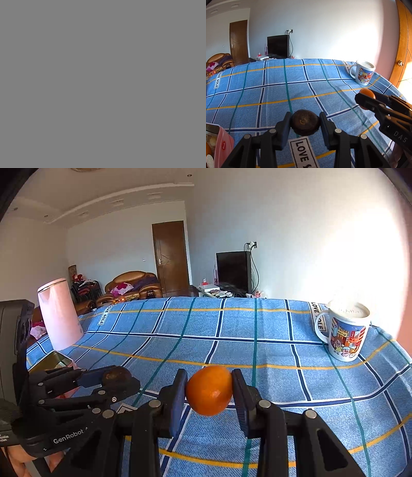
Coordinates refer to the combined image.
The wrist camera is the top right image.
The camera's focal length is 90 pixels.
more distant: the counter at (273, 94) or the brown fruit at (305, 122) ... The counter.
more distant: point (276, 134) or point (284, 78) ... Point (284, 78).
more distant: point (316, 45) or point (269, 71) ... Point (316, 45).
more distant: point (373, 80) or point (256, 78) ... Point (373, 80).
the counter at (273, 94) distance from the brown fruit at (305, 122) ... 17.4 centimeters.
